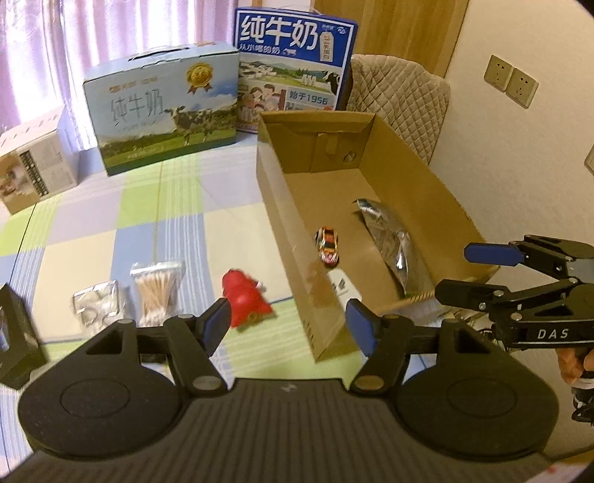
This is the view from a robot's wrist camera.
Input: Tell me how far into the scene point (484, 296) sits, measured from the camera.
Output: Somewhere near 13.9 centimetres.
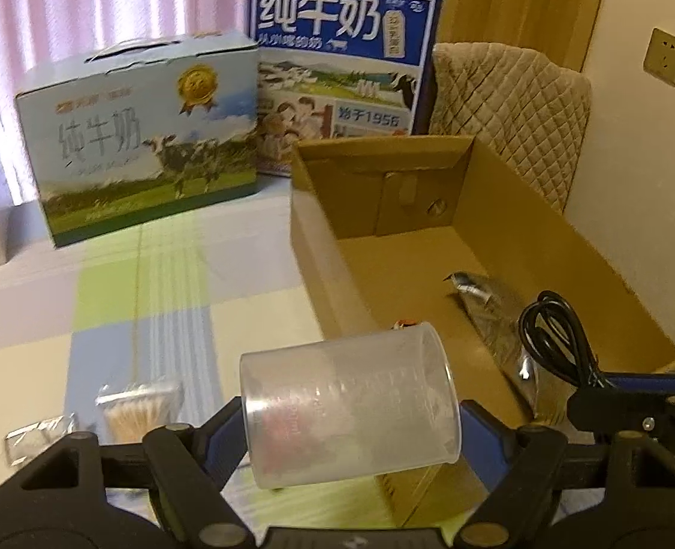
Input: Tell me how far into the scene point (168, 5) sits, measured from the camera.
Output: Somewhere near 109.3 centimetres.
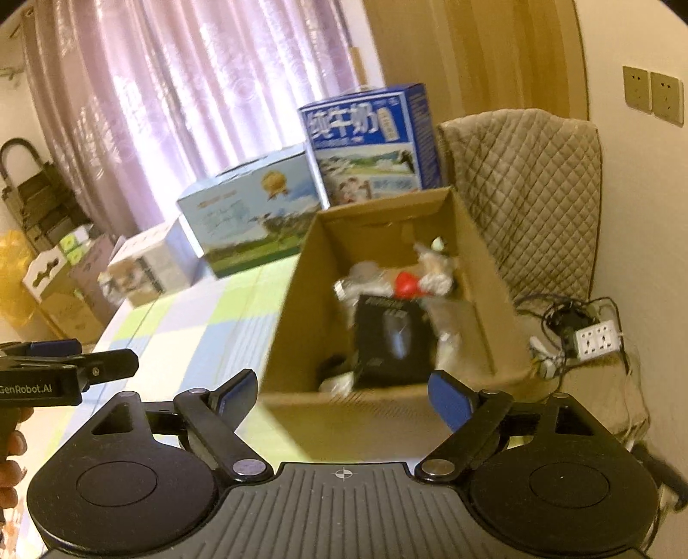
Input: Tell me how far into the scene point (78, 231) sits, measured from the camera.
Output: Somewhere near 117.1 centimetres.
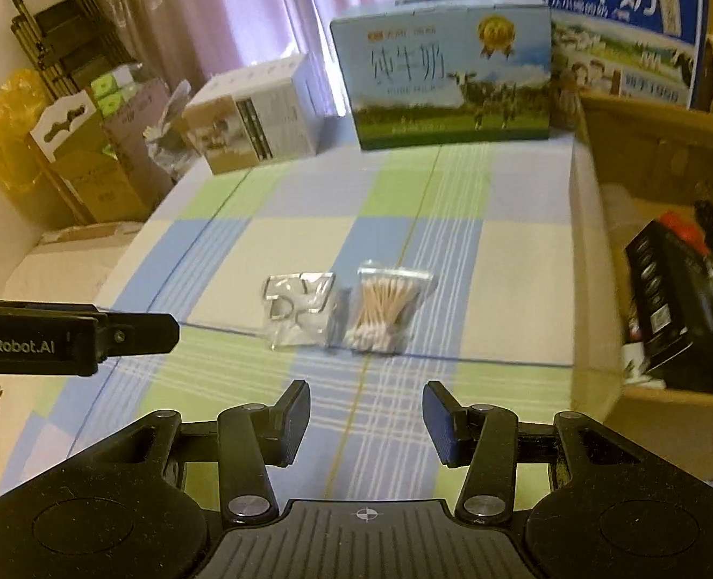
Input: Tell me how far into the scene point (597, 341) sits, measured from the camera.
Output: Somewhere near 20.6 centimetres.
